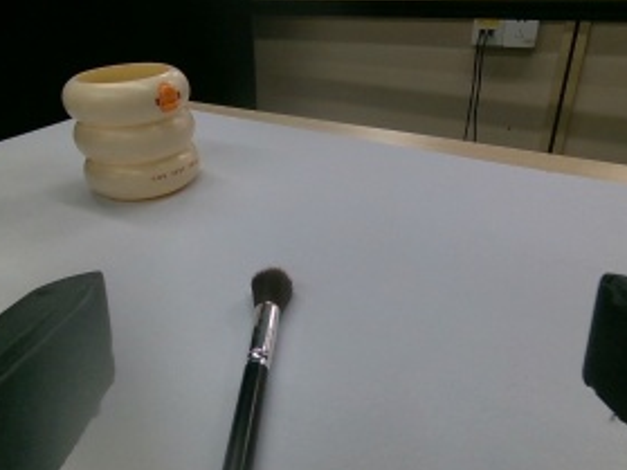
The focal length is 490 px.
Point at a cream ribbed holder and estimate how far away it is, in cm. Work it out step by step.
Location: (122, 100)
Edges: (74, 141), (192, 121)
Size in the image = √((192 − 74)² + (141 − 121)²) = 120 px
Physical size ≈ 9.8 cm
Depth = focal length × physical size ÷ size in the image = 490 × 9.8 ÷ 120 = 40.0 cm
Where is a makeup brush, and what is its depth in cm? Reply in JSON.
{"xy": [273, 284], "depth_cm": 28.1}
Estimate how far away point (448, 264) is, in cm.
31.7
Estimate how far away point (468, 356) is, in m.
0.25
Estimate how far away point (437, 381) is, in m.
0.23
